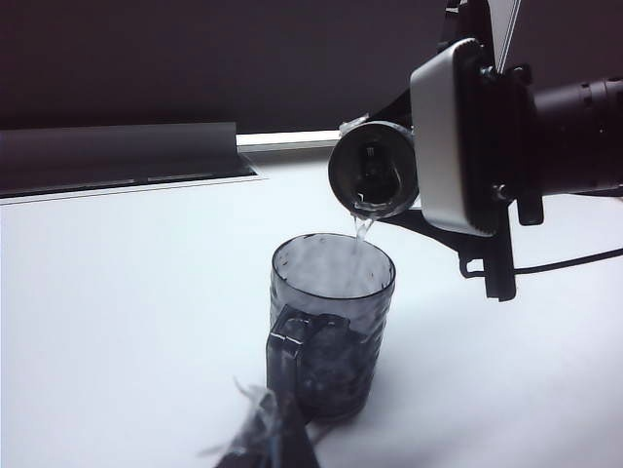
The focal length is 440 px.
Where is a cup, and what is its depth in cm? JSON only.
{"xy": [332, 280], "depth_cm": 31.5}
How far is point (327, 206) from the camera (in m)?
0.576
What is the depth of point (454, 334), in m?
0.368
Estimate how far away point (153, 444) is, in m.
0.257
